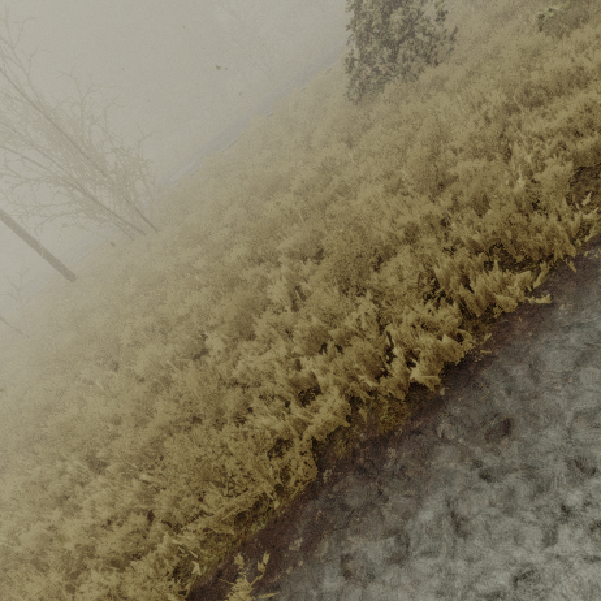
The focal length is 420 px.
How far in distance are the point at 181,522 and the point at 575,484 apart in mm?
3450

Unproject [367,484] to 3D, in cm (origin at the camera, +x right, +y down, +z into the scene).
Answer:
(55, 151, 339)

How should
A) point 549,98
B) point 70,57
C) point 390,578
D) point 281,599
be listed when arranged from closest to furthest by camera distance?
1. point 390,578
2. point 281,599
3. point 549,98
4. point 70,57

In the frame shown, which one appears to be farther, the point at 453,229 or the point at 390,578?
the point at 453,229

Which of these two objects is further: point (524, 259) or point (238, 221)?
point (238, 221)

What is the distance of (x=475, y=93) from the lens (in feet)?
21.5

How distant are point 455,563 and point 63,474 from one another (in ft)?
18.2

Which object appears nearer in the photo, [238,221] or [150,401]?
[150,401]

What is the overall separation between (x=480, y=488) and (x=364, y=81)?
9.89m

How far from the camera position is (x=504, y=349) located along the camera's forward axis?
3.58 metres

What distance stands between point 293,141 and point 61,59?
94.2 feet

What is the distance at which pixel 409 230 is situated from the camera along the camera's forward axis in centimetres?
538

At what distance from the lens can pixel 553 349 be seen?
337 cm

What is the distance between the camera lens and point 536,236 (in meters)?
3.97

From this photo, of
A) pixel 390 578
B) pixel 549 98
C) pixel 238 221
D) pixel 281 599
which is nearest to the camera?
pixel 390 578

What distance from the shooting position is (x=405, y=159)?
662cm

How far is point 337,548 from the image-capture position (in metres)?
3.16

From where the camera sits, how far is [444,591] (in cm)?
265

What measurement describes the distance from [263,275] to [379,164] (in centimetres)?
260

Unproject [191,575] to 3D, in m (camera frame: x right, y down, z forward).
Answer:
(-0.96, 2.44, 3.64)
